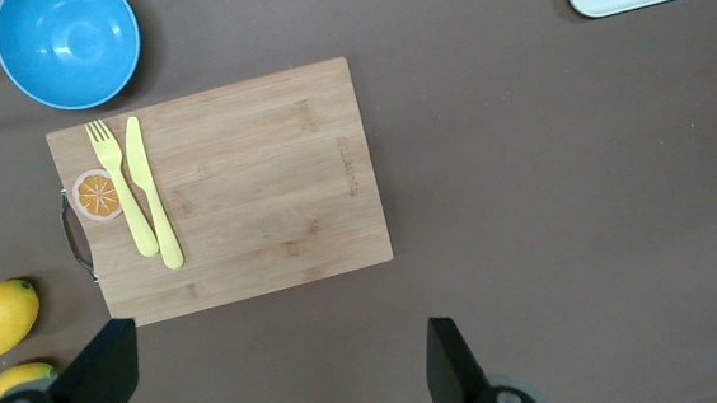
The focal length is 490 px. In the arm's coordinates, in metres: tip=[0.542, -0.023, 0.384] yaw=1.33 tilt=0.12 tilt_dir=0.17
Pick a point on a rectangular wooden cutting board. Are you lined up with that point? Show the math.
Rectangular wooden cutting board: at (261, 162)
Where the gripper would land: (287, 130)
Offset right in the picture: about -0.030 m
Offset up in the picture: about -0.034 m
Picture right, in the arm's axes = (cos(yaw), sin(yaw)) = (cos(1.33), sin(1.33)) = (0.238, 0.971)
Picture up, in the arm's axes = (-sin(yaw), cos(yaw)) = (-0.971, 0.238)
Move = offset right * picture right + offset up * picture up = -0.030 * (0.238, 0.971) + (-0.034) * (-0.971, 0.238) = (0.026, -0.037) m
Goal = tip + move = (0.542, -0.023) + (0.026, -0.037) = (0.568, -0.060) m
Distance to move = sqrt(0.026^2 + (-0.037)^2) = 0.045 m
Lined up (within 0.02 m)? 0.045 >= 0.02, so no
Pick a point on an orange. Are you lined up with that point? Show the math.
Orange: at (97, 201)
Where the gripper would land: (287, 130)
Offset right in the picture: about -0.208 m
Offset up in the picture: about -0.071 m
Picture right, in the arm's axes = (cos(yaw), sin(yaw)) = (cos(1.33), sin(1.33)) = (0.238, 0.971)
Picture up, in the arm's axes = (-sin(yaw), cos(yaw)) = (-0.971, 0.238)
Move = offset right * picture right + offset up * picture up = -0.208 * (0.238, 0.971) + (-0.071) * (-0.971, 0.238) = (0.019, -0.219) m
Goal = tip + move = (0.542, -0.023) + (0.019, -0.219) = (0.561, -0.242) m
Distance to move = sqrt(0.019^2 + (-0.219)^2) = 0.220 m
Lined up (within 0.02 m)? 0.220 >= 0.02, so no
